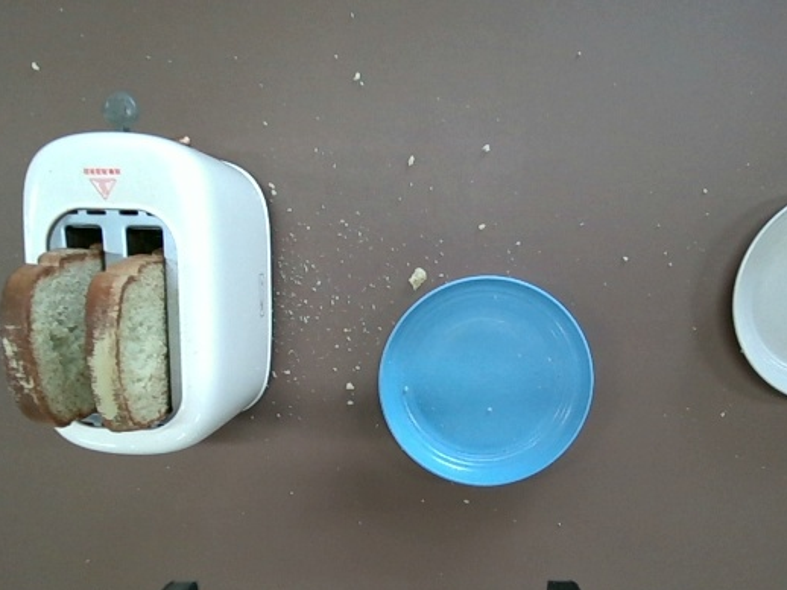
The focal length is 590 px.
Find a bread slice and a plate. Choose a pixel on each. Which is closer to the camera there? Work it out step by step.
Bread slice: pixel (44, 295), depth ≈ 34.3 cm
Plate: pixel (486, 364), depth ≈ 55.7 cm
Depths: 34.3 < 55.7
Closer to the camera: bread slice
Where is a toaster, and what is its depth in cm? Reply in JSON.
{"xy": [125, 190], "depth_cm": 38.2}
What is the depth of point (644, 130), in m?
0.521
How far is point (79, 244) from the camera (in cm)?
40.3
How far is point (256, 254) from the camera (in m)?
0.494
